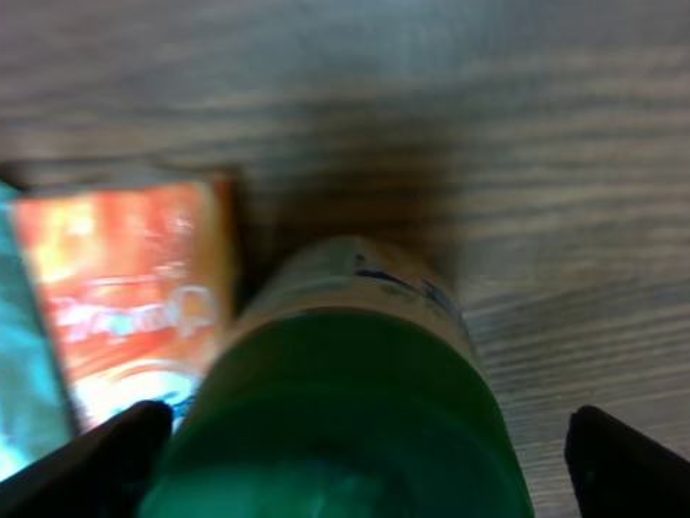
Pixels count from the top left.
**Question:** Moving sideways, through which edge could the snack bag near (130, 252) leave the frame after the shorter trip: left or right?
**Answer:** Left.

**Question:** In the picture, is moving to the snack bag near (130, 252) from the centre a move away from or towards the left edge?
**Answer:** Towards.

